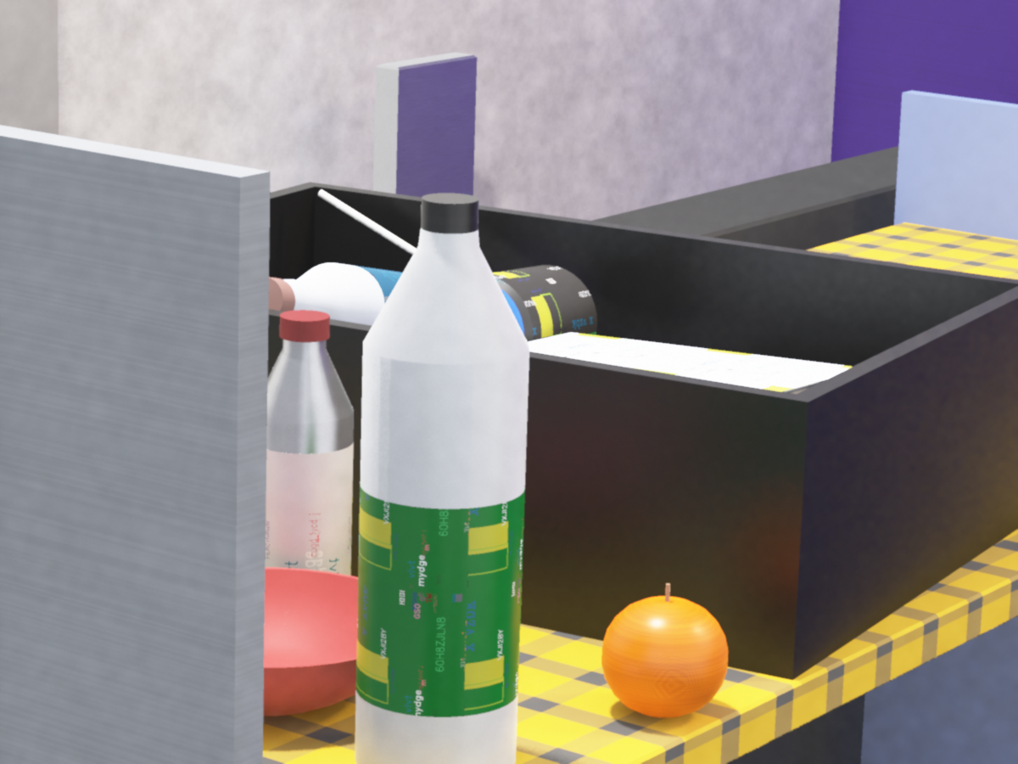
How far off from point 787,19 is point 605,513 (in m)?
4.205

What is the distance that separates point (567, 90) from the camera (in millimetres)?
5638

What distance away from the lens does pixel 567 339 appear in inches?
86.36

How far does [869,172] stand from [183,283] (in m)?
2.135

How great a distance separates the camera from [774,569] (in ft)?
6.132

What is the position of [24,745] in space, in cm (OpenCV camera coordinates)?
(-23.2, 17.4, 151.8)

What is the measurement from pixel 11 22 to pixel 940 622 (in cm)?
236.3

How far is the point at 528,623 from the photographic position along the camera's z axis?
1961 millimetres

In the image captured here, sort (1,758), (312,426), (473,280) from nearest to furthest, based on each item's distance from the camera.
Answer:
1. (1,758)
2. (473,280)
3. (312,426)

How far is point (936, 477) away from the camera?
204.2 cm

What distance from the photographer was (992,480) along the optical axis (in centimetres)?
213.7

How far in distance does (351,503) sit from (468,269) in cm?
32.1

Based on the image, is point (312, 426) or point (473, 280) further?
point (312, 426)

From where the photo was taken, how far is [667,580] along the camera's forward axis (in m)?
1.906

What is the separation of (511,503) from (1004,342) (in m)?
0.560

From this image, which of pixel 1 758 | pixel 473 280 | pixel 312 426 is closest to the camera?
pixel 1 758

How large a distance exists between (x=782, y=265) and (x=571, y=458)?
15.42 inches

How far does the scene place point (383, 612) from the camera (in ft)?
5.511

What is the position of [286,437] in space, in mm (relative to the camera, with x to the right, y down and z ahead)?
(-133, 33, 1897)

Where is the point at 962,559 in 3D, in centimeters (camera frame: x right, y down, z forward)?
(30.1, 11.8, 210.8)

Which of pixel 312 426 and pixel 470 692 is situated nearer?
pixel 470 692

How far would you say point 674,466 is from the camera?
1.888 metres

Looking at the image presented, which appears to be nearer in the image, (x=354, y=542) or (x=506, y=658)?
(x=506, y=658)
